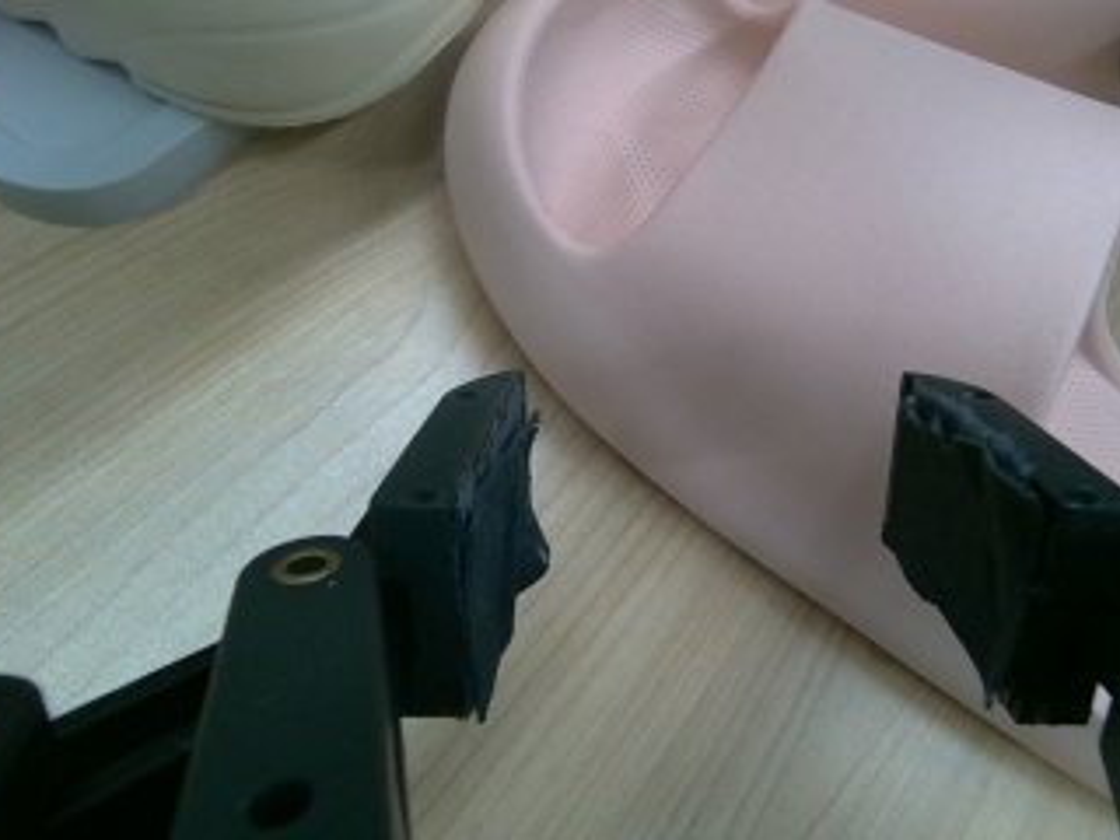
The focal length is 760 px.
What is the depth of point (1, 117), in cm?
15.1
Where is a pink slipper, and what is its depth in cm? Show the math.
Position in the image: (792, 208)
Endpoints: (771, 564), (1093, 101)
Size in the image = √((1093 − 771)² + (564 − 101)²) = 564 px
True size ≈ 10.7 cm
Distance from the camera = focal length × true size / size in the image = 760 × 10.7 / 564 = 14.4 cm
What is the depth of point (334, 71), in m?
0.15
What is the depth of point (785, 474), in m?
0.14
